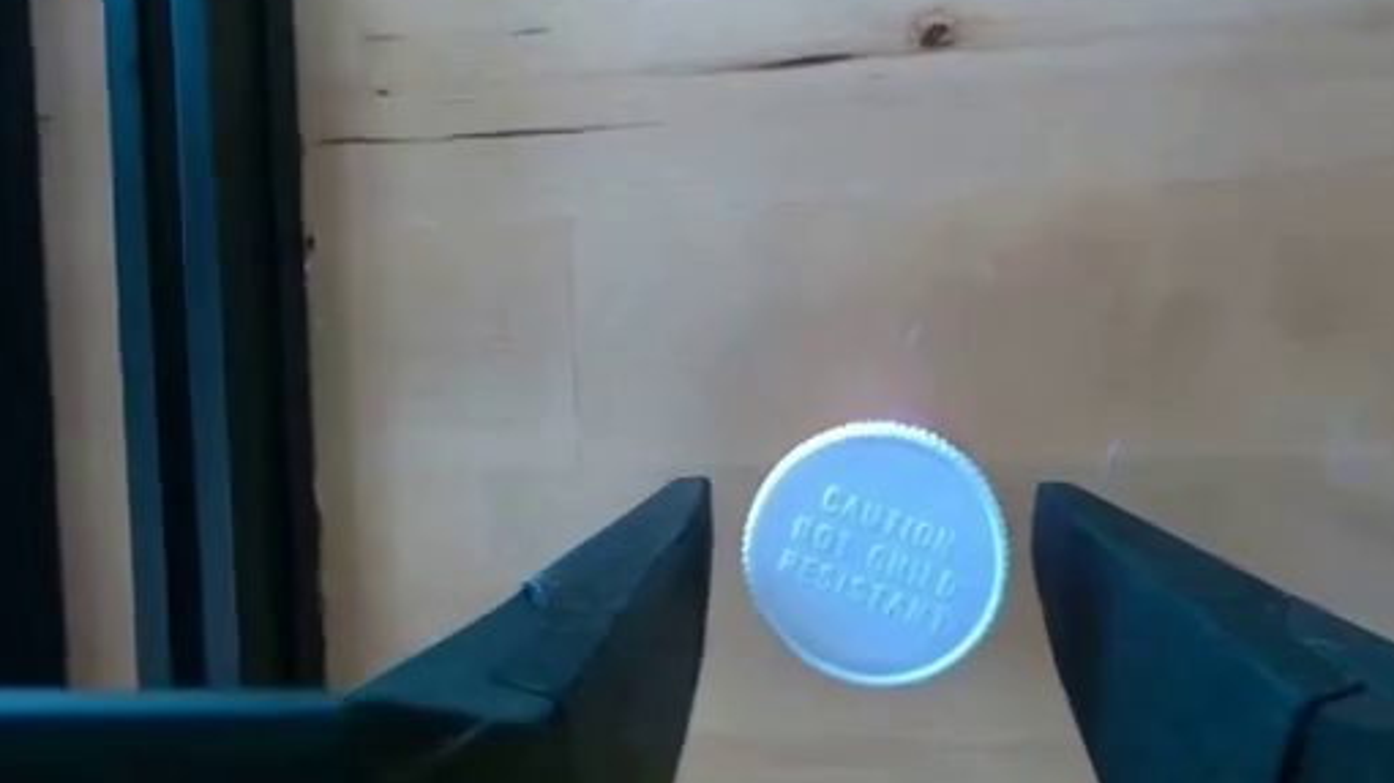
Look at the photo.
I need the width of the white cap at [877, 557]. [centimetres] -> About 2.9 centimetres.
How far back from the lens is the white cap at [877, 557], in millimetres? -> That's 94 millimetres.
